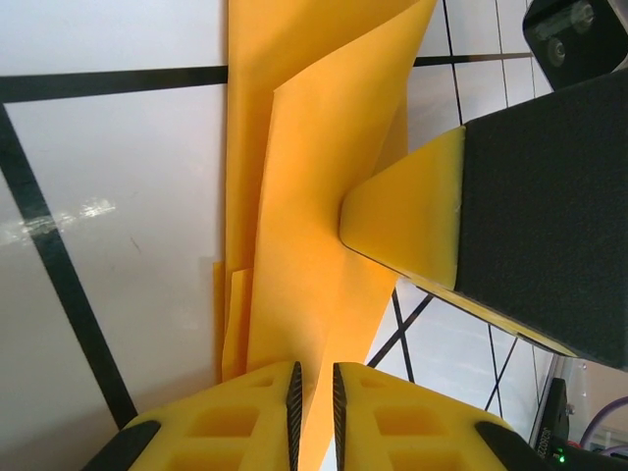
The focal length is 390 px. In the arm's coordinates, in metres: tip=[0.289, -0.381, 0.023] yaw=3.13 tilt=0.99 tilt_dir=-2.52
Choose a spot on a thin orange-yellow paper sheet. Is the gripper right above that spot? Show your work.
Thin orange-yellow paper sheet: pixel (321, 294)
Where the gripper would land: (277, 369)
Error right in the image ≈ 0.010 m
Error up in the image ≈ 0.019 m
Image right, in the arm's axes = (cos(yaw), sin(yaw)) = (cos(3.13), sin(3.13)) = (-1.000, 0.012)
Image up, in the arm's axes = (-sin(yaw), cos(yaw)) = (-0.012, -1.000)
Move = error right × image right + error up × image up = 0.010 × (-1.000, 0.012) + 0.019 × (-0.012, -1.000) = (-0.010, -0.019) m
Goal = tip + move = (0.289, -0.381) + (-0.010, -0.019) = (0.279, -0.400) m
Length of the move = √((-0.010)² + (-0.019)²) = 0.021 m
Lined up (within 0.02 m)? 0.021 ≥ 0.02, so no
